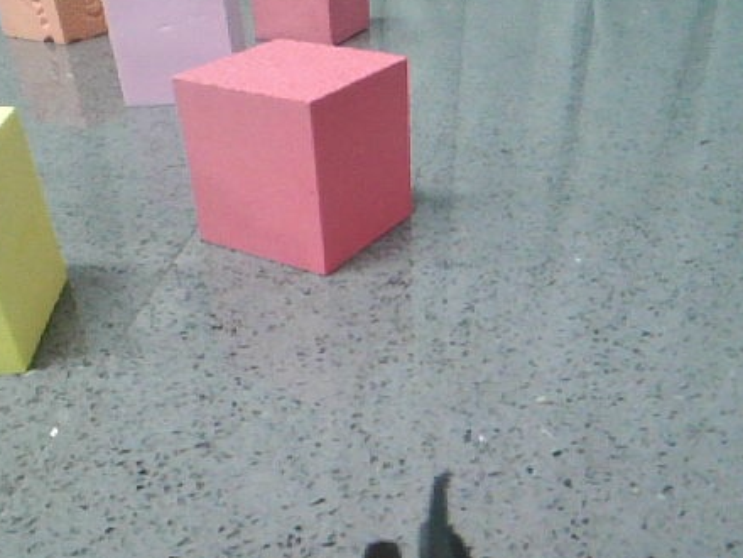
Does the red cube at (296, 127) measure less than 5.8 inches from side to side? Answer in JSON.
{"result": true}
Distance of the red cube at (296, 127) from the lens? In inches, please. Answer in JSON.
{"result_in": 10.6}
